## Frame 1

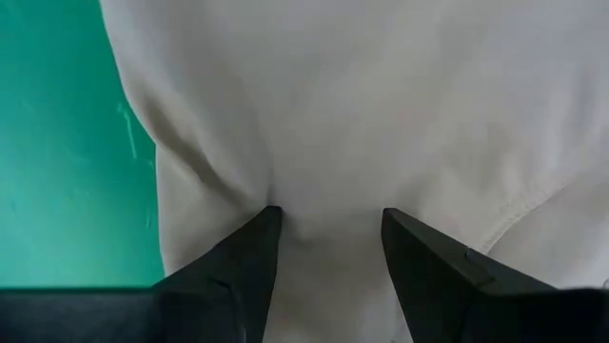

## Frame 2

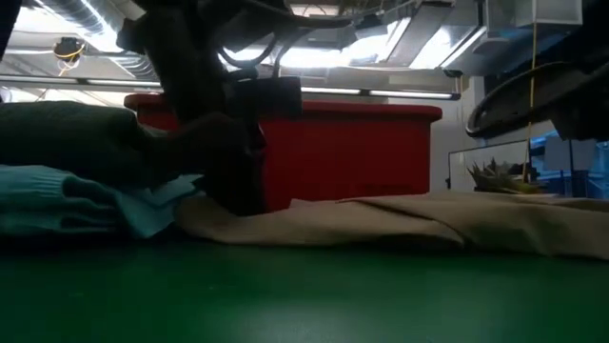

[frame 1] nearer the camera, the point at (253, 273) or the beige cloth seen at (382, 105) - the point at (253, 273)
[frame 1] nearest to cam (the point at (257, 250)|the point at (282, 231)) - the point at (257, 250)
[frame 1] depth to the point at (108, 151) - 9.6 cm
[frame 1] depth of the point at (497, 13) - 9.9 cm
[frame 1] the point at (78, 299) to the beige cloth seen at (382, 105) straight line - 9.3 cm
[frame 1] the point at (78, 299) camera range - 3.4 cm
